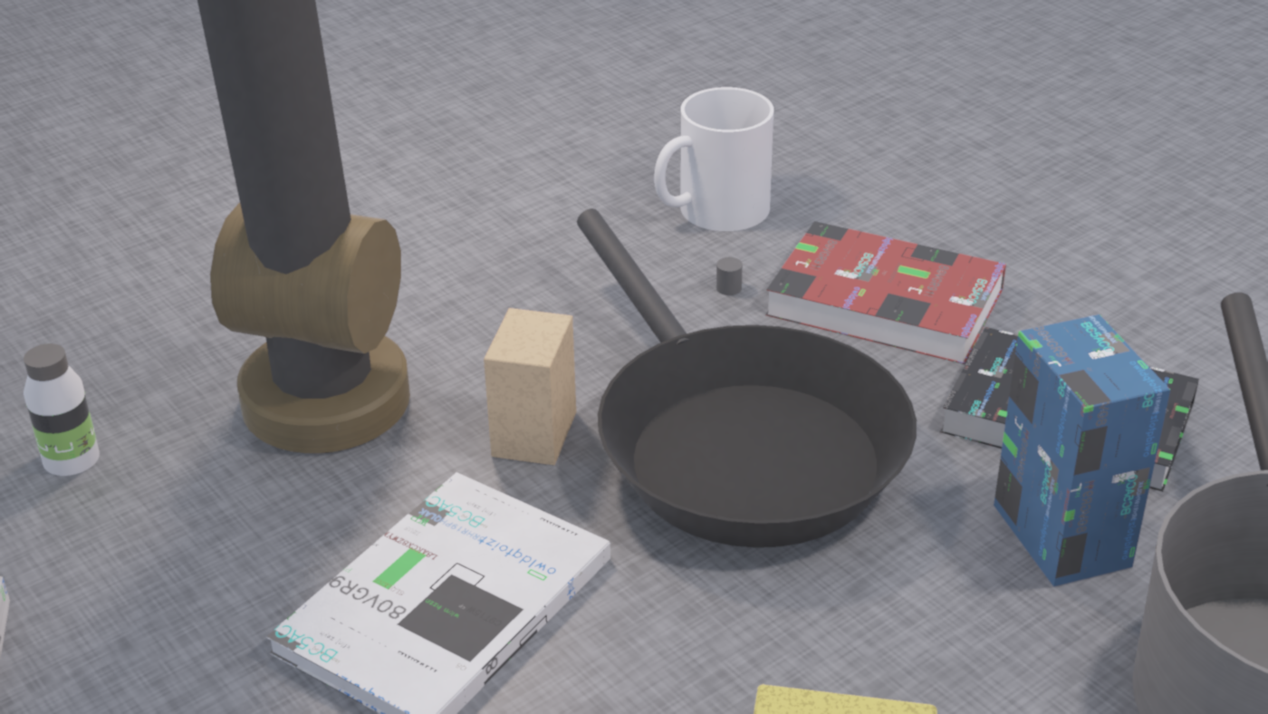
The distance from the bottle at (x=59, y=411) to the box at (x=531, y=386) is 35 centimeters.
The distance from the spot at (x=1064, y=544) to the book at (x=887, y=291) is 34 centimeters.
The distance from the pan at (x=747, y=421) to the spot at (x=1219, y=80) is 78 centimeters.
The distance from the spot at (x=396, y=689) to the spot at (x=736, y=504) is 30 centimeters.
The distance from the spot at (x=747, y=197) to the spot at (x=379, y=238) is 41 centimeters.
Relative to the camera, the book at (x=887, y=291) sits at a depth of 149 centimeters.
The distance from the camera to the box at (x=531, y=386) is 131 centimeters.
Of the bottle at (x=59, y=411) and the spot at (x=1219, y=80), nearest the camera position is the bottle at (x=59, y=411).
